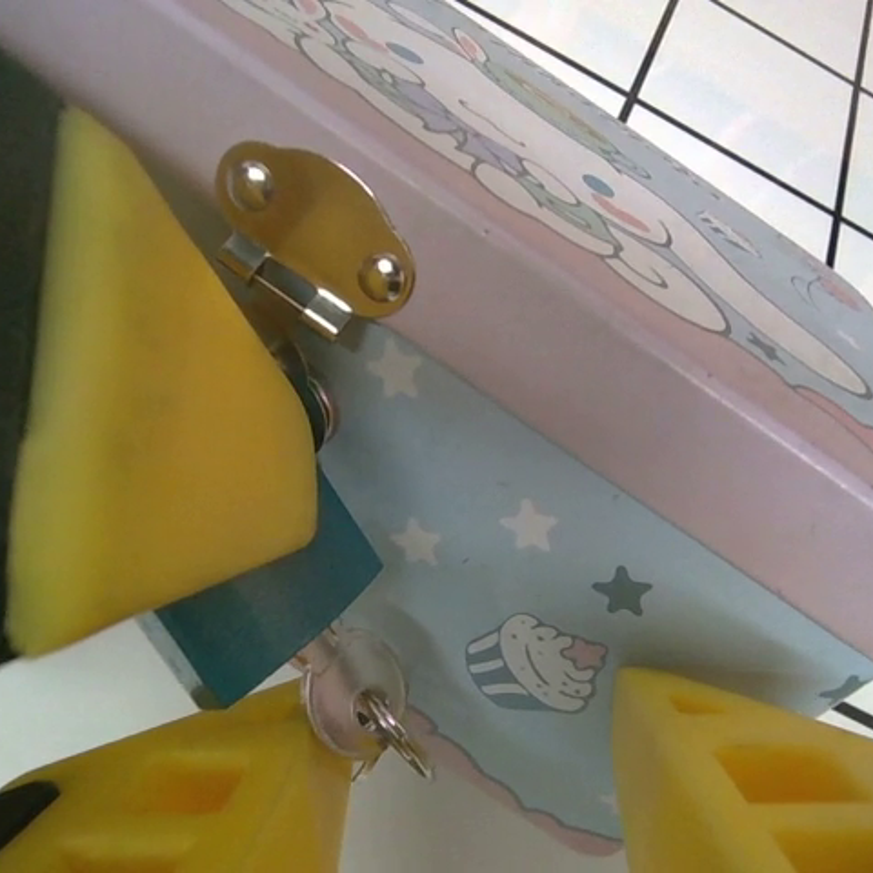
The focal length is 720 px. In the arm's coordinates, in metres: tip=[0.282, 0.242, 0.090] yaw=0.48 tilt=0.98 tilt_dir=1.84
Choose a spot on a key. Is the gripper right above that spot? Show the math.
Key: pixel (351, 673)
Going straight down, the gripper lands at: (448, 724)
Gap right in the image ~ -0.018 m
Gap up in the image ~ 0.002 m
Image right, in the arm's axes = (cos(yaw), sin(yaw)) = (cos(0.48), sin(0.48)) = (0.887, 0.462)
Image up, in the arm's axes = (-sin(yaw), cos(yaw)) = (-0.462, 0.887)
Move = gap right * image right + gap up * image up = -0.018 * (0.887, 0.462) + 0.002 * (-0.462, 0.887) = (-0.017, -0.007) m
New position = tip + move = (0.282, 0.242) + (-0.017, -0.007) = (0.265, 0.235) m
Length of the move = sqrt((-0.017)**2 + (-0.007)**2) = 0.018 m
Lined up (within 0.02 m)? 0.018 < 0.02, so yes
